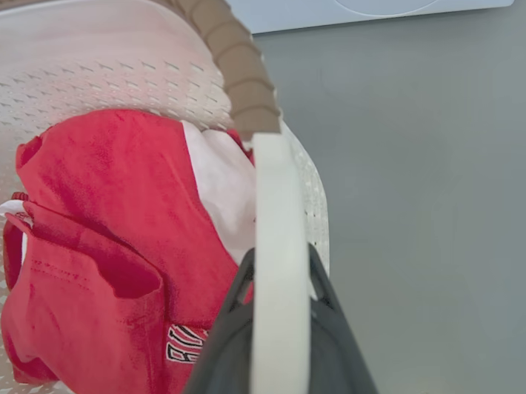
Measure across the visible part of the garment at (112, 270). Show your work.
True span ≈ 14.5 cm
Edge pixels: (75, 392), (159, 117)
Span in the image = √((159 - 75)² + (392 - 117)²) = 288 px
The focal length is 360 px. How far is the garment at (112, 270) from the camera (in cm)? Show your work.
Depth = focal length · true span / span in the image = 360 · 14.5 / 288 = 18.1 cm
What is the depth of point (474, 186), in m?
0.342
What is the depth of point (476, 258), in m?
0.330
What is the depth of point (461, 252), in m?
0.335
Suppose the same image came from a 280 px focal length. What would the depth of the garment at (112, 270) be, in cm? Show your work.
Depth = focal length · true span / span in the image = 280 · 14.5 / 288 = 14.1 cm
